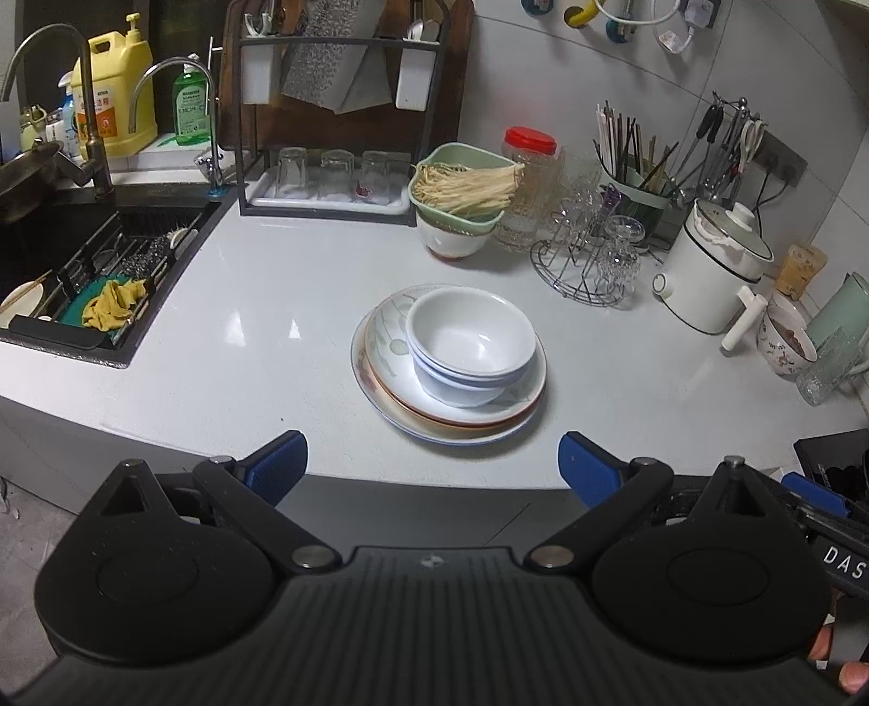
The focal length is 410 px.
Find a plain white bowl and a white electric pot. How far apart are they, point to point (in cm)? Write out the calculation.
Plain white bowl: at (460, 395), depth ≈ 35.5 cm
White electric pot: at (716, 258), depth ≈ 51.3 cm
Offset across the image ≈ 45.2 cm
Depth offset = 51.3 − 35.5 = 15.8 cm
Distance = √(offset across the image² + depth offset²) = √(45.2² + 15.8²) = 47.9 cm
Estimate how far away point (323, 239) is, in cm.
57.4
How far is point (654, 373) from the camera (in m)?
0.503
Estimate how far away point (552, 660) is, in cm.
3.8
